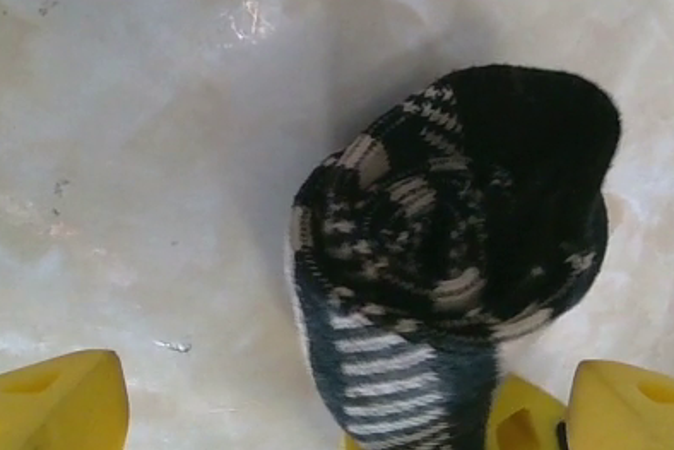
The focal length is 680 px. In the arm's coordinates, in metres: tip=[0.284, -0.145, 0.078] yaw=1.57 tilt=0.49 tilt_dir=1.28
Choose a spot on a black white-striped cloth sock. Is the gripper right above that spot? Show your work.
Black white-striped cloth sock: at (474, 214)
Where the gripper would land: (208, 153)
Error right in the image ≈ 0.041 m
Error up in the image ≈ -0.003 m
Image right, in the arm's axes = (cos(yaw), sin(yaw)) = (cos(1.57), sin(1.57)) = (0.001, 1.000)
Image up, in the arm's axes = (-sin(yaw), cos(yaw)) = (-1.000, 0.001)
Move = error right * image right + error up * image up = 0.041 * (0.001, 1.000) + (-0.003) * (-1.000, 0.001) = (0.003, 0.041) m
Target = tip + move = (0.284, -0.145) + (0.003, 0.041) = (0.287, -0.104) m
Length of the move = sqrt(0.003^2 + 0.041^2) = 0.041 m
Lined up (within 0.02 m)? 0.041 >= 0.02, so no
